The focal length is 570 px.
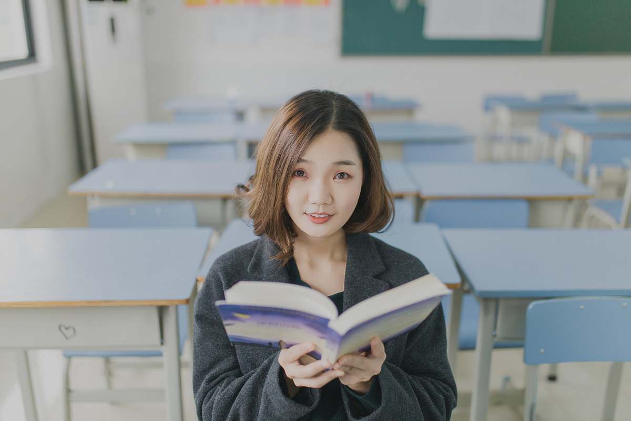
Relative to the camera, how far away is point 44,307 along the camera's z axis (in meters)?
1.41

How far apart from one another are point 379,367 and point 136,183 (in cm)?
189

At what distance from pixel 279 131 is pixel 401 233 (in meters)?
0.91

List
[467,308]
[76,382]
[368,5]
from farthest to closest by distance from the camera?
[368,5] > [76,382] > [467,308]

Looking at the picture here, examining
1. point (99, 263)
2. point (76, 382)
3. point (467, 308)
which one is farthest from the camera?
point (76, 382)

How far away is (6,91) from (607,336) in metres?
3.93

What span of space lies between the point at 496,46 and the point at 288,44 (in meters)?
2.31

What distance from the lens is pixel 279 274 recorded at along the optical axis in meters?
1.09

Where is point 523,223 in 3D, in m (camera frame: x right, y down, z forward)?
(0.80, 0.05, 2.19)

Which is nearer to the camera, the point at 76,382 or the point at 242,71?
the point at 76,382

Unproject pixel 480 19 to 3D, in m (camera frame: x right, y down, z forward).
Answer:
(1.81, -2.09, 6.22)

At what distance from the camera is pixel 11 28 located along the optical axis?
451cm

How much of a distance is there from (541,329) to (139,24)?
16.8ft

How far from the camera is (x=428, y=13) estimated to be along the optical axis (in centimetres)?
614

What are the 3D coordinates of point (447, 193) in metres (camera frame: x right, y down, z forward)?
(0.55, -0.07, 2.36)

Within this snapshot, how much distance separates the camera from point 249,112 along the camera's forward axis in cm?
503

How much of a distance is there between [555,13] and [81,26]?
4.86 m

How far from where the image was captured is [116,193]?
2.41m

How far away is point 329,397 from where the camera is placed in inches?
42.2

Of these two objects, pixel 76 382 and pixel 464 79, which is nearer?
pixel 76 382

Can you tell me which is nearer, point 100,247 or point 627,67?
point 100,247

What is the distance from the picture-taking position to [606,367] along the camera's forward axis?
2398 millimetres

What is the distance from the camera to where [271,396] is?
3.10 feet
